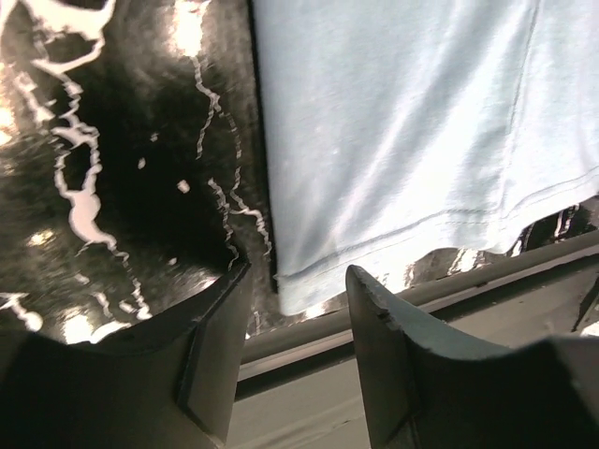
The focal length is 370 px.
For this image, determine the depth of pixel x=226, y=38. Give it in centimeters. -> 10.6 cm.
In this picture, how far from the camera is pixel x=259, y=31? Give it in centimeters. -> 10.8 cm.
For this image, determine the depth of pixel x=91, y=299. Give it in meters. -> 0.127 m.
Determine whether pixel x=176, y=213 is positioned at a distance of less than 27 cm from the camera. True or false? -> True.
